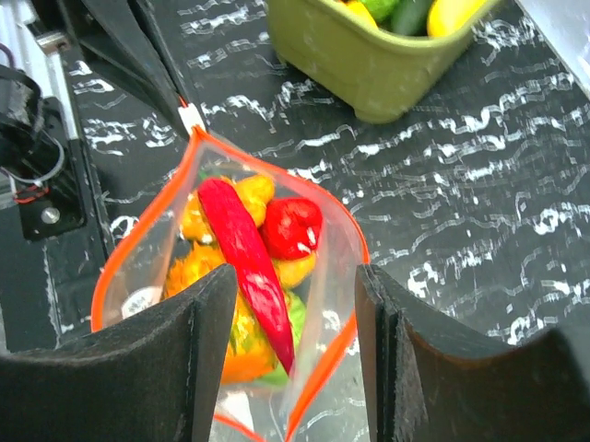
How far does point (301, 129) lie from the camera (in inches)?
21.53

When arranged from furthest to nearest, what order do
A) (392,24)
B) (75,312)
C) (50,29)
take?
1. (392,24)
2. (75,312)
3. (50,29)

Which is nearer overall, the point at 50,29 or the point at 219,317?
the point at 219,317

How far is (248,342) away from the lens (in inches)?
10.66

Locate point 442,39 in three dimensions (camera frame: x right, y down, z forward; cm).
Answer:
(14.6, -18.1, 38.9)

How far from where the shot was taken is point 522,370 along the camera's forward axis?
0.043 meters

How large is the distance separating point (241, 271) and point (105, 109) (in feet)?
1.316

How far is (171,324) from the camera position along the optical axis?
90mm

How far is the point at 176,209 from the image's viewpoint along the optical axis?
0.747ft

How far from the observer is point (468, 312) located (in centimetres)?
46.1

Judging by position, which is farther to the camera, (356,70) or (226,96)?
(226,96)

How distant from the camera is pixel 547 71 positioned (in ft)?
1.950

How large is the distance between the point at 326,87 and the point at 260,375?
399 mm

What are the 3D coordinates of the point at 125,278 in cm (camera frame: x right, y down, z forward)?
(-9.3, 3.2, 22.6)

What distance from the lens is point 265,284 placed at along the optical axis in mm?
270

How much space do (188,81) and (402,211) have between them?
1.146 feet

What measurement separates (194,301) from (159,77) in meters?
0.154

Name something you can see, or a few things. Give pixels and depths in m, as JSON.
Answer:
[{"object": "red tomato", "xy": [292, 226], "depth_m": 0.334}, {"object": "red chilli", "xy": [242, 250], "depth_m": 0.279}]
